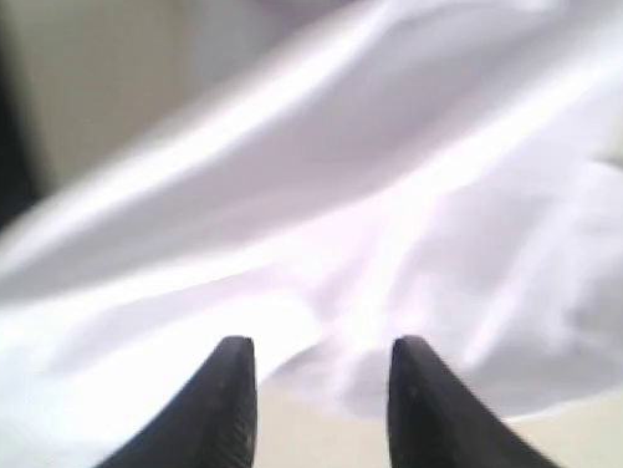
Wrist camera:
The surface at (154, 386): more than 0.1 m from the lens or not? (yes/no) Yes
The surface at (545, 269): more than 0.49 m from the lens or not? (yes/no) No
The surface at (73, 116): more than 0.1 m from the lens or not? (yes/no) Yes
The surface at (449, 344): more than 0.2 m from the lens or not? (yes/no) Yes
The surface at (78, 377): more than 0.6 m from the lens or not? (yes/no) No
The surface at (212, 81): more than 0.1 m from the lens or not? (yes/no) Yes
